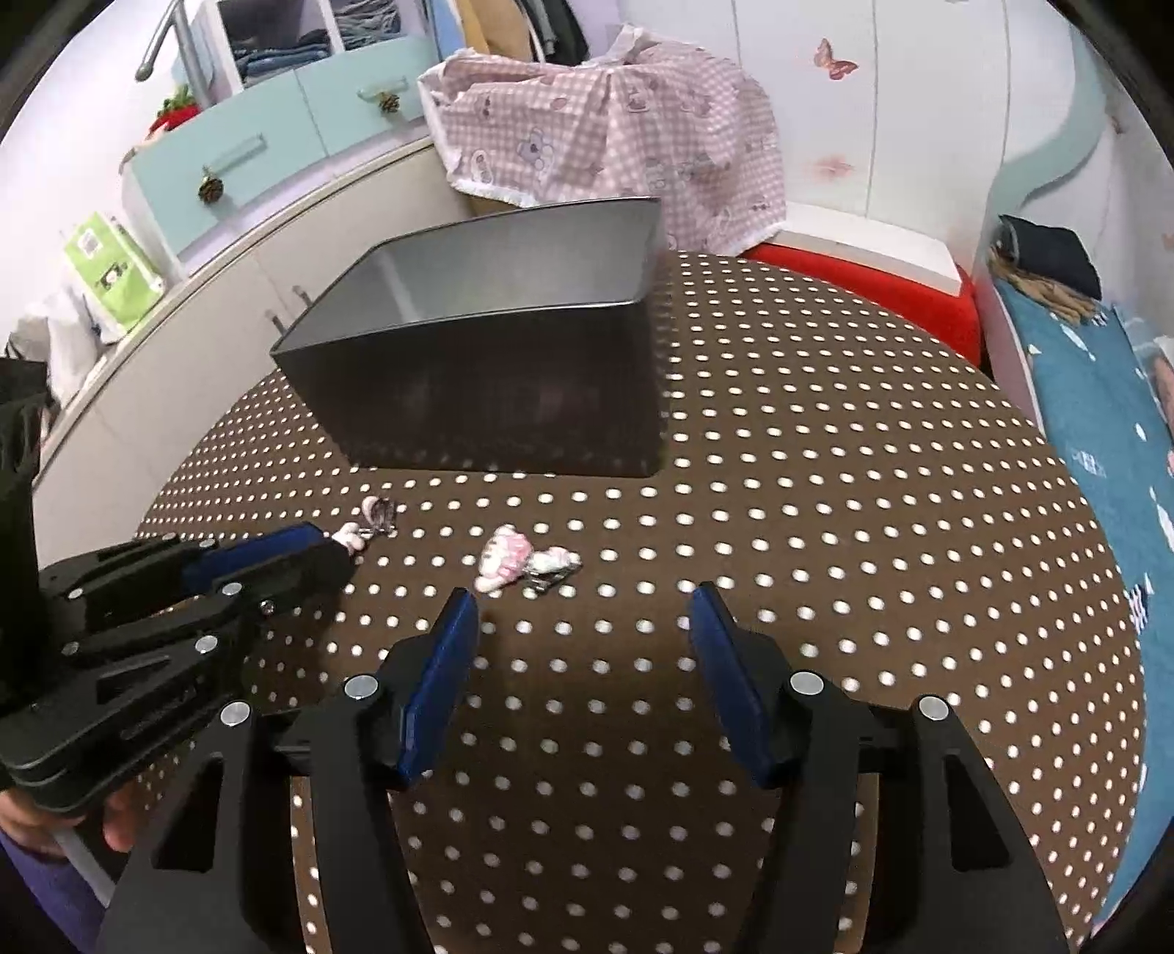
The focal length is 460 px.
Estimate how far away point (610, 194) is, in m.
0.623
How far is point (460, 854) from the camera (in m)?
0.092
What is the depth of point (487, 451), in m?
0.164
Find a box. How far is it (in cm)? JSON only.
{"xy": [511, 339], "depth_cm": 12.0}
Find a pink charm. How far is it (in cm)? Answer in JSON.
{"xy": [507, 551], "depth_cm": 14.0}
